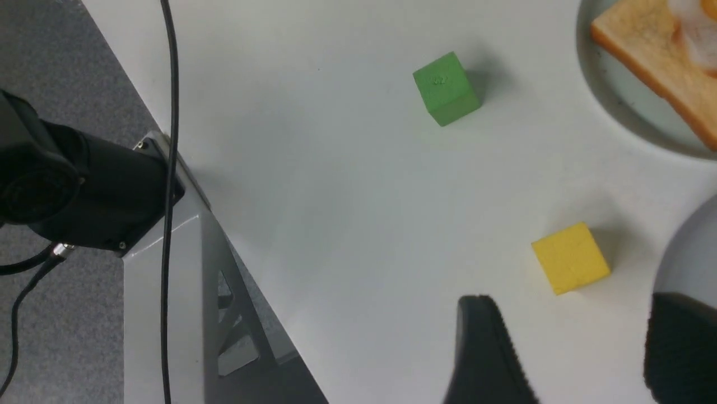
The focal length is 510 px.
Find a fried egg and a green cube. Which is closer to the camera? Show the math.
Fried egg: at (695, 44), depth ≈ 31.7 cm
Green cube: at (451, 101), depth ≈ 37.2 cm
Comparison: 31.7 < 37.2
Closer to the camera: fried egg
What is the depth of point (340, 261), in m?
0.422
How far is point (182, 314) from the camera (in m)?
0.517
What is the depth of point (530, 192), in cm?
36.9
